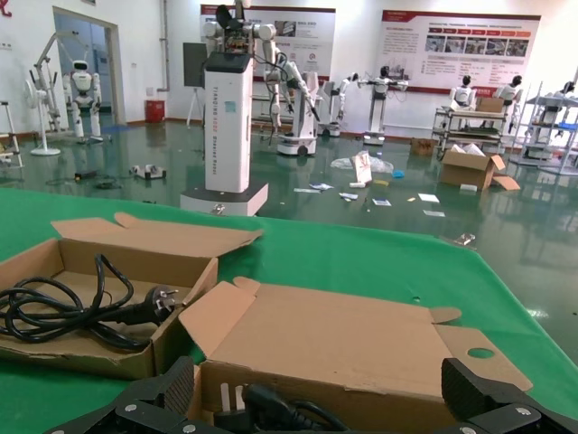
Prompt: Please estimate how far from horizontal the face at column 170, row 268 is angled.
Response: Around 86 deg

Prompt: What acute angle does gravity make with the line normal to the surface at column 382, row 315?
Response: Around 9 deg

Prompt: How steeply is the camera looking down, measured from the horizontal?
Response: Around 18 deg

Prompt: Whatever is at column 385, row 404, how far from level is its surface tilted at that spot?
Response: Around 79 deg

